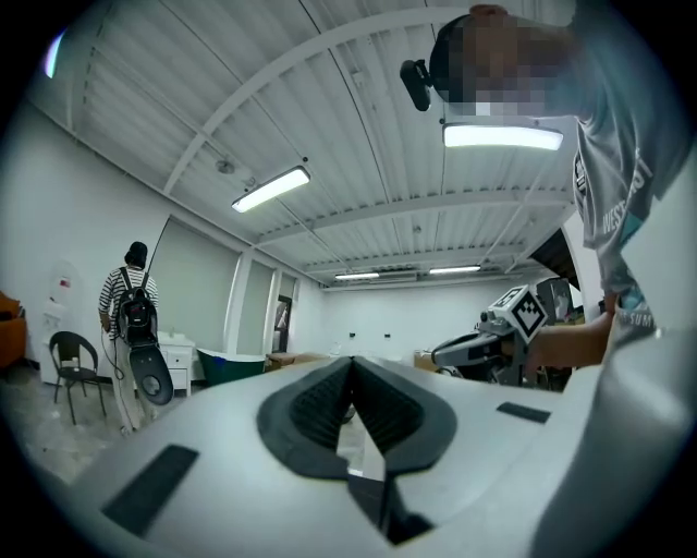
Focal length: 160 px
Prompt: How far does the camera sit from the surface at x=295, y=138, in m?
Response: I'd say 1.270 metres.

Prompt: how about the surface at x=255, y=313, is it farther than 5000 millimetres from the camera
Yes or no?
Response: no

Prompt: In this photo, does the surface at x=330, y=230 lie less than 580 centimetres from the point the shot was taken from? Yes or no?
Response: yes

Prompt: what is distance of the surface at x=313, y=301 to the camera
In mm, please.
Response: It's roughly 5029 millimetres from the lens.

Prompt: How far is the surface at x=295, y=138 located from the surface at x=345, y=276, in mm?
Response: Estimated: 3273 millimetres.

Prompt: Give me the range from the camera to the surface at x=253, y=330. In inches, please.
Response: Roughly 124.8 inches.

